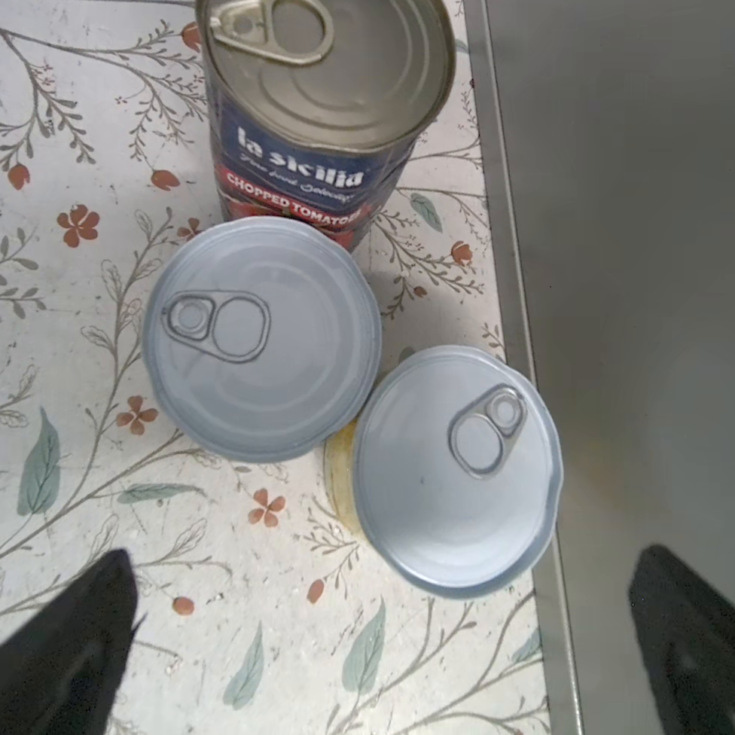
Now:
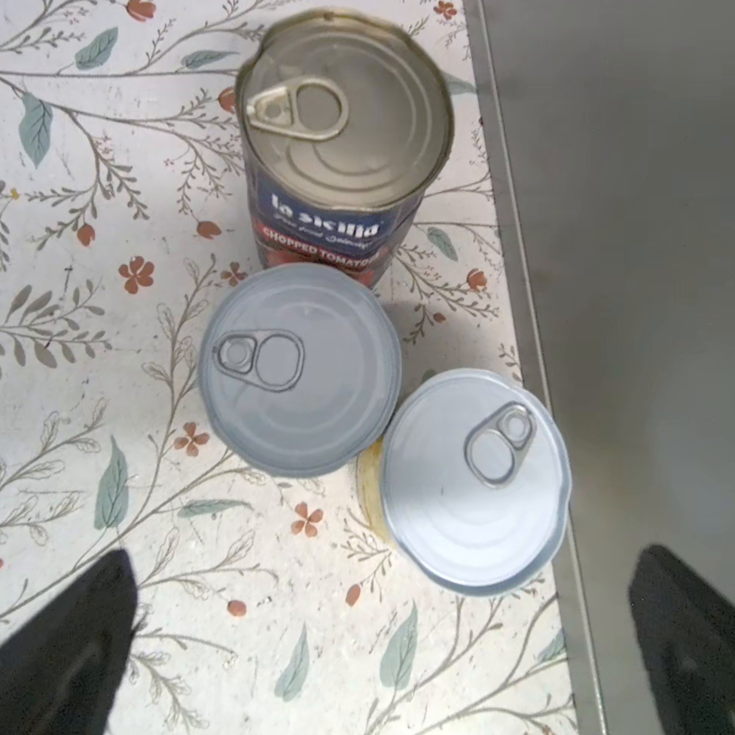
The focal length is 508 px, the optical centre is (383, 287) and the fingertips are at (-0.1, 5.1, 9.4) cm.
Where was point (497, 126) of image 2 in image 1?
[490, 89]
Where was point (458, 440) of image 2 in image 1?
[442, 425]
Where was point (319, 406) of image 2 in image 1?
[285, 381]
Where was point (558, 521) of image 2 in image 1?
[547, 516]
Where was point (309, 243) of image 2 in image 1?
[281, 193]
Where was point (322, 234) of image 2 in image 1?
[297, 181]
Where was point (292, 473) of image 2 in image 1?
[252, 456]
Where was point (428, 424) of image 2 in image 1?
[409, 405]
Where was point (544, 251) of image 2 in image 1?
[533, 229]
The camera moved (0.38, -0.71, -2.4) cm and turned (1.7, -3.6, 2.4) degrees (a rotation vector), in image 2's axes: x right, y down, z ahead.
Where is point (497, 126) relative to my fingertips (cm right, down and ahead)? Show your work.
Same point in image 1: (490, 89)
Lens distortion: small
Corrected for the turn = (490, 89) rotated by (-1.7, 3.6, -2.4) degrees = (514, 98)
Parallax in y = 98 − 126 = -28 px
Pixels from centre = 98 − 287 = -189 px
Depth = (focal length × move down − pixels from centre × move ahead) / parallax = (508 × (-0.71) − (-189) × (-2.4)) / (-28) = (-360.68 − 453.6) / (-28) = -814.28 / (-28) = 29.1 cm
Right of the camera ≈ 6.5 cm
Down from the camera ≈ -8.6 cm
From the fingertips = (right, down, depth) − fingertips = (6.5, -8.6, 29.1) − (-0.1, 5.1, 9.4) = (6.6, -13.7, 19.7) cm
Between the fingers? no
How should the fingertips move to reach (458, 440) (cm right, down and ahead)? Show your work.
Same point in image 1: (442, 425)
Lens distortion: small
Corrected for the turn = (442, 425) rotated by (-1.7, 3.6, -2.4) degrees = (481, 439)
Parallax in x = 481 − 458 = 23 px
Pixels from centre = 481 − 383 = 98 px
Depth = (focal length × move right − pixels from centre × move ahead) / parallax = (508 × 0.38 − 98 × (-2.4)) / 23 = (193.04 − (-235.2)) / 23 = 428.24 / 23 = 18.6 cm
Right of the camera ≈ 2.8 cm
Down from the camera ≈ 5.3 cm
From the fingertips = (right, down, depth) − fingertips = (2.8, 5.3, 18.6) − (-0.1, 5.1, 9.4) = (2.9, 0.2, 9.2) cm
Between the fingers? no
